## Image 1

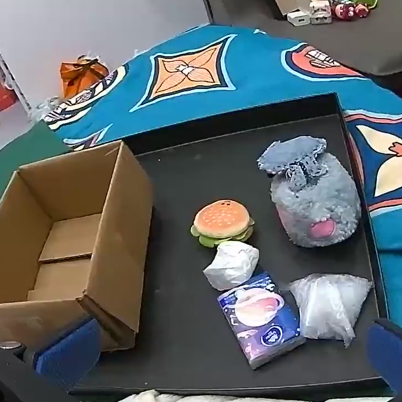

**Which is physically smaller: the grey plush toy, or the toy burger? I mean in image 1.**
toy burger

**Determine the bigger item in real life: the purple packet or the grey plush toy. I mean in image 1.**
grey plush toy

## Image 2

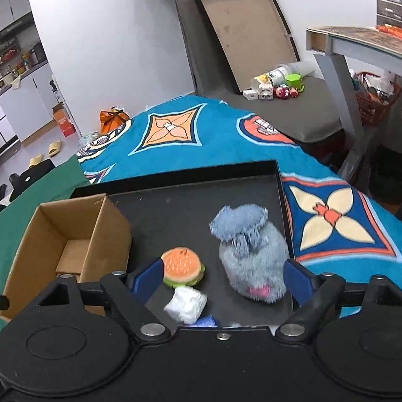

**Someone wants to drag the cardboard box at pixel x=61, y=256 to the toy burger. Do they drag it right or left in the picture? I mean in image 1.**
right

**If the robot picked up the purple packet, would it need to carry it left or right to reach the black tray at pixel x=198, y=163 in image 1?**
left

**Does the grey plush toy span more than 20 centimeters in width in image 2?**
no

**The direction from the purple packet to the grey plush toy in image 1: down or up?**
up

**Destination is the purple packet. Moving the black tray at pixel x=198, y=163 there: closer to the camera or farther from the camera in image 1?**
closer

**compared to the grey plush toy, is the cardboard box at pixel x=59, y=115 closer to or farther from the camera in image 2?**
farther

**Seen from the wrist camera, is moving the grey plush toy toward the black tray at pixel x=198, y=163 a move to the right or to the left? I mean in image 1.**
left

